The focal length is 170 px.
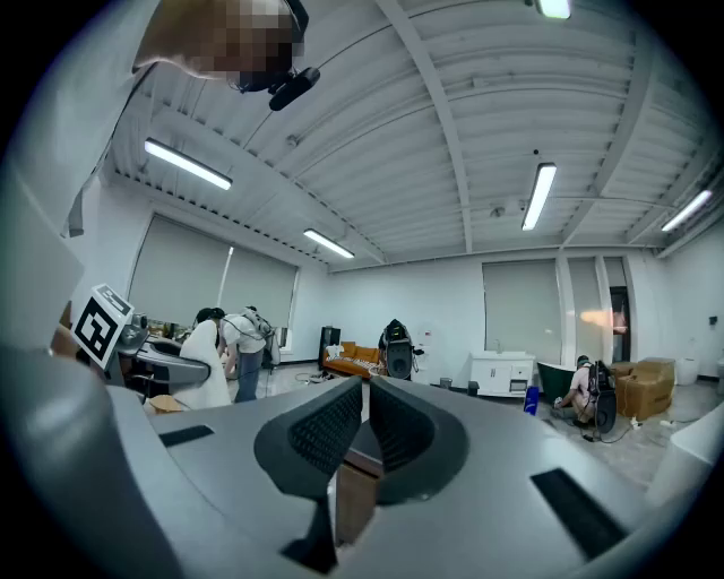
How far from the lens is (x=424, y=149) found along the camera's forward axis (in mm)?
1431

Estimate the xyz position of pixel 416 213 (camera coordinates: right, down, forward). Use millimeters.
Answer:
(761, -1205, 2499)

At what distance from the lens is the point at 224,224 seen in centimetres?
273.6

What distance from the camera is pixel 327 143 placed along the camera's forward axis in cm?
142.3

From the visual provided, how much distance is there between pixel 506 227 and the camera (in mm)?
2424

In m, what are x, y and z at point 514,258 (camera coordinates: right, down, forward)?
(2.906, -0.629, 2.776)

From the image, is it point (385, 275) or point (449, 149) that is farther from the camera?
point (385, 275)

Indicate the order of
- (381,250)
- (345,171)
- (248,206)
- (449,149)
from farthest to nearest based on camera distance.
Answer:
(381,250)
(248,206)
(345,171)
(449,149)

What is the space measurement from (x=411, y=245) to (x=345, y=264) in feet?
6.545

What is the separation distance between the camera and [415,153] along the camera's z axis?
4.897 ft

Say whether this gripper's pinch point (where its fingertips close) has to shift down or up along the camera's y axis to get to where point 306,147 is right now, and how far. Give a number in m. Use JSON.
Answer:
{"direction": "up", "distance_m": 1.588}

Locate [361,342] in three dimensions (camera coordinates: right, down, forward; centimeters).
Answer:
(-17.3, 131.0, 417.2)

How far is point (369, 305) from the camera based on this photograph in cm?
427.2

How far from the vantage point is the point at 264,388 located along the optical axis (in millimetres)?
2341

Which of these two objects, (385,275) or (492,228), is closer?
(492,228)

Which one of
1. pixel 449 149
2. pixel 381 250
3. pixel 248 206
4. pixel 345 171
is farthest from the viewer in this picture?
pixel 381 250

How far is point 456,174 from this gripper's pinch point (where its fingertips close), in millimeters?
2108

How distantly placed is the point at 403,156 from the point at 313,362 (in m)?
4.847

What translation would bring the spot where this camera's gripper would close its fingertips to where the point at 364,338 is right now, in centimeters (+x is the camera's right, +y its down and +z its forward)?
(-8.0, 116.0, 403.5)

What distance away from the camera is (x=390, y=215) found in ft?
8.647

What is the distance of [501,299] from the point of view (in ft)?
9.205

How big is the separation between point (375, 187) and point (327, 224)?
1.016m

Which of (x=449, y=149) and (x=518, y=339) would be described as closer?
(x=449, y=149)

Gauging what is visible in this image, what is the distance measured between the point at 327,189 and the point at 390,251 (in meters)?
2.176

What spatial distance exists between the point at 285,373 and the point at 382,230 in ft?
11.630

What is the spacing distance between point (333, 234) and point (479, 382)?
367.6 centimetres

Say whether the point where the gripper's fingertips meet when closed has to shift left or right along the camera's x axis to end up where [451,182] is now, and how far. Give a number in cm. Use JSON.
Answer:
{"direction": "right", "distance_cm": 104.7}
